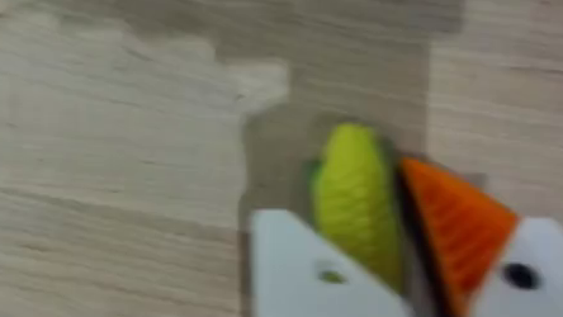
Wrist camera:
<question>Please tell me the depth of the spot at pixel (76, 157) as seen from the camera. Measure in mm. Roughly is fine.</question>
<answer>195 mm</answer>
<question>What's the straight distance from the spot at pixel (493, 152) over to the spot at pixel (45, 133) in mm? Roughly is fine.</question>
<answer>194 mm</answer>
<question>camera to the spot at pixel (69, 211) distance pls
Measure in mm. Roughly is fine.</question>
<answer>199 mm</answer>
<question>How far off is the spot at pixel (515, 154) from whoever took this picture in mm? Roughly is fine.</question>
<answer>206 mm</answer>
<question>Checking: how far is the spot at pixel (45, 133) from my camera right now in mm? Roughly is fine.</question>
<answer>192 mm</answer>
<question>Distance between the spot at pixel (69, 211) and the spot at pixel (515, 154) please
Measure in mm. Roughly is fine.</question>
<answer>197 mm</answer>
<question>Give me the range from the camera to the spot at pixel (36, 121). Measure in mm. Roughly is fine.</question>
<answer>191 mm</answer>
